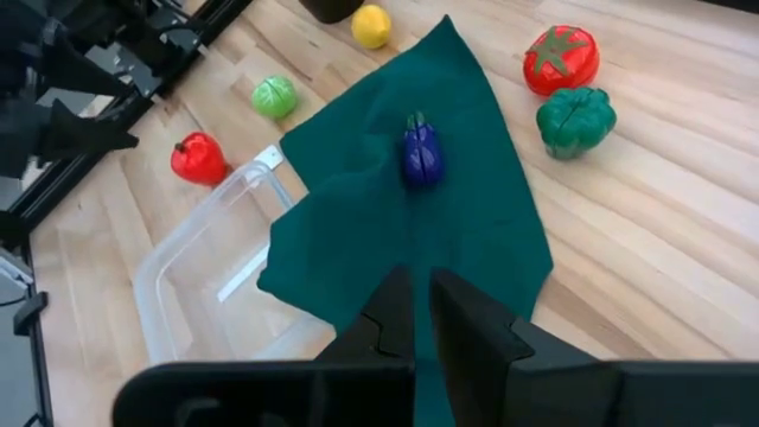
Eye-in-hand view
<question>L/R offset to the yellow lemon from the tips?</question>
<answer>left 1.7 centimeters</answer>
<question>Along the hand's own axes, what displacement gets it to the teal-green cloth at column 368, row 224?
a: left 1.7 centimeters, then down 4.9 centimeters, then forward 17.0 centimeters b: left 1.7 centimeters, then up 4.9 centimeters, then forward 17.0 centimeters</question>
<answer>a</answer>
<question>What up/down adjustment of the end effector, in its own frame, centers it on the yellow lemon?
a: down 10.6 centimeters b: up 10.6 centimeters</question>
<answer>b</answer>
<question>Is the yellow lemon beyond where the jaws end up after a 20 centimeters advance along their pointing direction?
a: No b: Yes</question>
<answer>b</answer>
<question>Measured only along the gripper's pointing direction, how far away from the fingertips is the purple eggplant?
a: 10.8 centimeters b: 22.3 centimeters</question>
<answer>b</answer>
